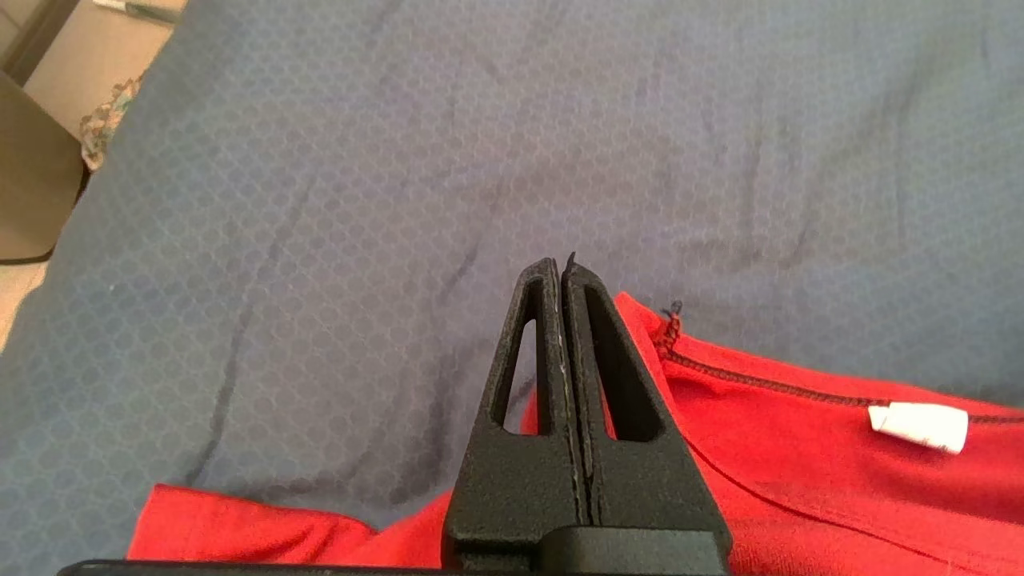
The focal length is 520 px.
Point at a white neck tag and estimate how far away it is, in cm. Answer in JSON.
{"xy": [915, 426], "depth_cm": 16.9}
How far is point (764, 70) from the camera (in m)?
0.24
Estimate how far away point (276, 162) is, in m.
0.19
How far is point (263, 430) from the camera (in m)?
0.17
